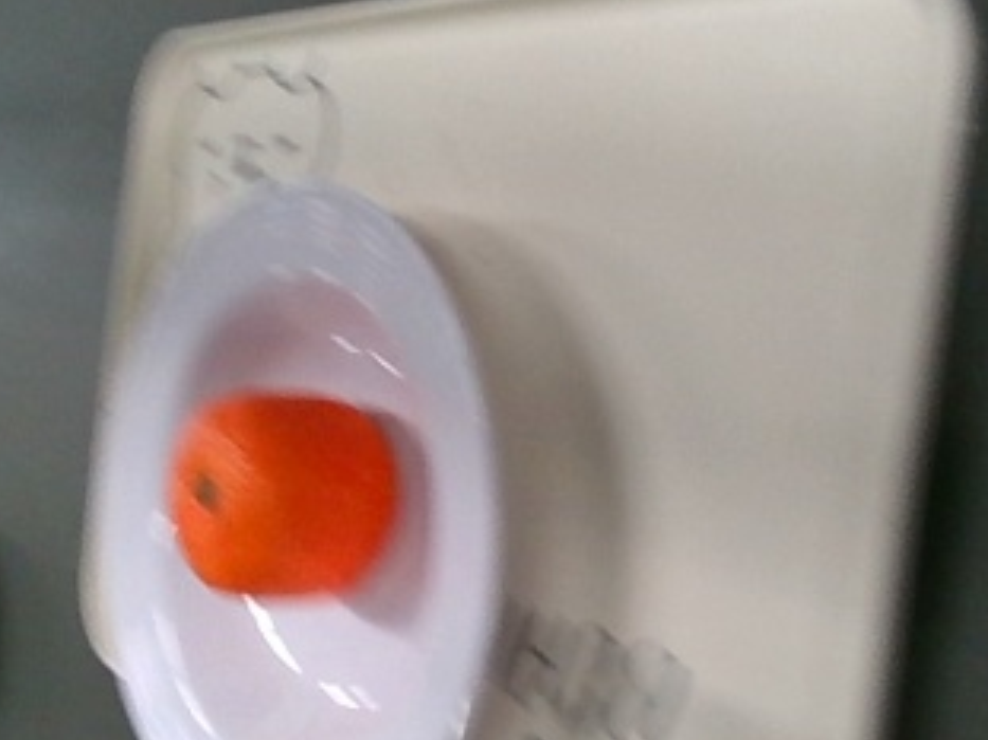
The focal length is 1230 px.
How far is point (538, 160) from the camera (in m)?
0.367
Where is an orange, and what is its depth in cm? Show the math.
Pixel: (281, 477)
Endpoints: (169, 493), (398, 493)
Size in the image = 398 - 169 = 229 px
Real size ≈ 7.0 cm
Distance = focal length · real size / size in the image = 1230 · 7.0 / 229 = 37.6 cm
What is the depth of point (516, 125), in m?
0.374
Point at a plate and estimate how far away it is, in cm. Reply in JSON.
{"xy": [300, 722], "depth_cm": 40.9}
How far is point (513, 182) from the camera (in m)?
0.373
